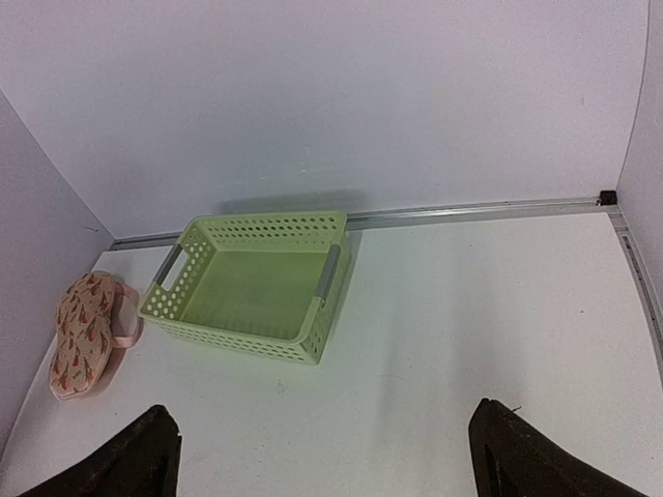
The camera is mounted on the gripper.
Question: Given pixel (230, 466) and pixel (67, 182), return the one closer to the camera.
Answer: pixel (230, 466)

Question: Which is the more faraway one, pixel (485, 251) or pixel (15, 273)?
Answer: pixel (15, 273)

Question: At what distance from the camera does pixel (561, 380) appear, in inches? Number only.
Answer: 12.5

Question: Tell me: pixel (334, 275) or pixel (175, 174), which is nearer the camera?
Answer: pixel (334, 275)

